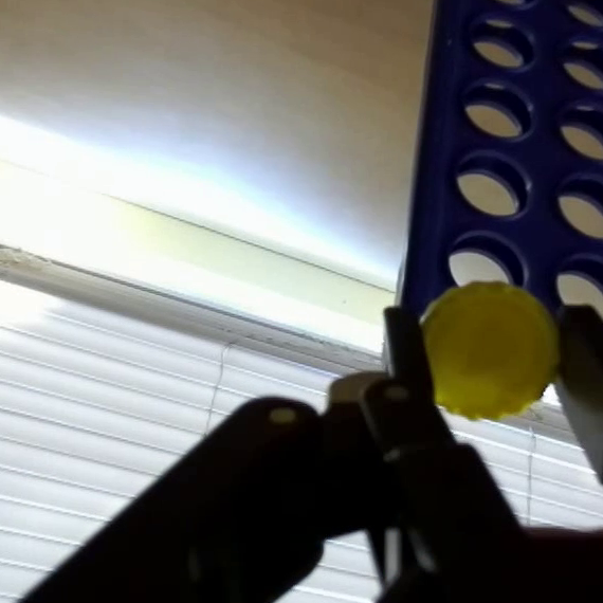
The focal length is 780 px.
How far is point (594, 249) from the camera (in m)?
0.244
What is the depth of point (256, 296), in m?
0.754
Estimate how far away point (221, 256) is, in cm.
75.5
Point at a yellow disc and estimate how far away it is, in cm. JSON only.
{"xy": [490, 360], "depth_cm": 15.7}
